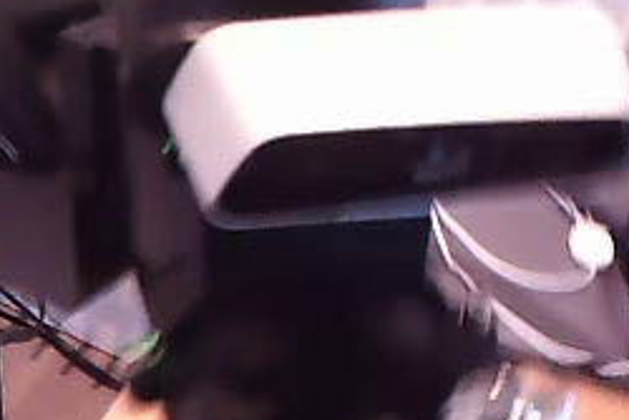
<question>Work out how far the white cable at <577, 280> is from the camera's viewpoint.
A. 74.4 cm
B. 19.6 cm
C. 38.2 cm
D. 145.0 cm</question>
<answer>A</answer>
